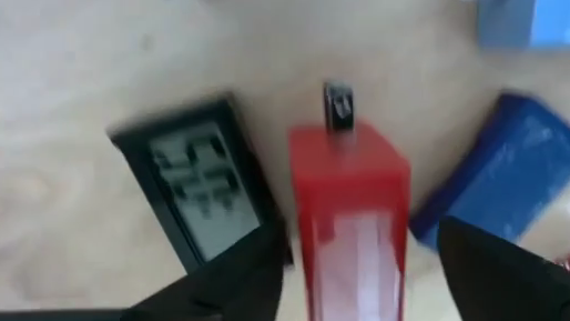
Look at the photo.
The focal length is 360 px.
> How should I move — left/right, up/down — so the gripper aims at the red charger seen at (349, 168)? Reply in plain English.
0.5 centimeters left and 2.6 centimeters up to line up with the red charger seen at (349, 168).
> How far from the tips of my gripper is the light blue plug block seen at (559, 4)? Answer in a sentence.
Distance is 8.1 centimeters.
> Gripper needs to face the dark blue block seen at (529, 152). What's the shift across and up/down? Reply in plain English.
Needs 5.8 centimeters right and 1.8 centimeters up to point at the dark blue block seen at (529, 152).
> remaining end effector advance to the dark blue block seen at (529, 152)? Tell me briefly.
1.8 centimeters in the pointing direction.
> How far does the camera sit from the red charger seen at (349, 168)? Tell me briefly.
8.5 centimeters, roughly.
